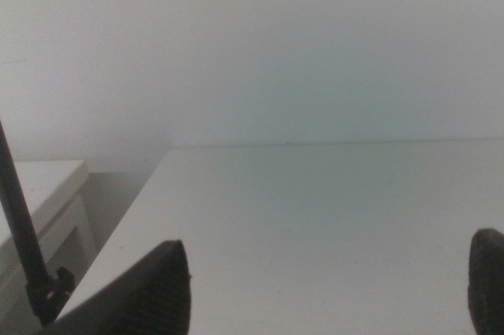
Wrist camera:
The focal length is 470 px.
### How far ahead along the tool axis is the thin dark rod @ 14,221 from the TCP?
287 millimetres.

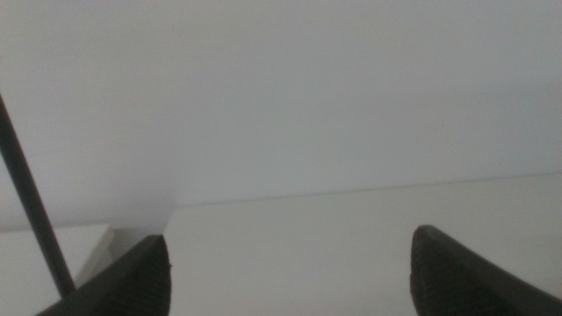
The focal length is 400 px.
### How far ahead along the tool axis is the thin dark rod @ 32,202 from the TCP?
302 millimetres.

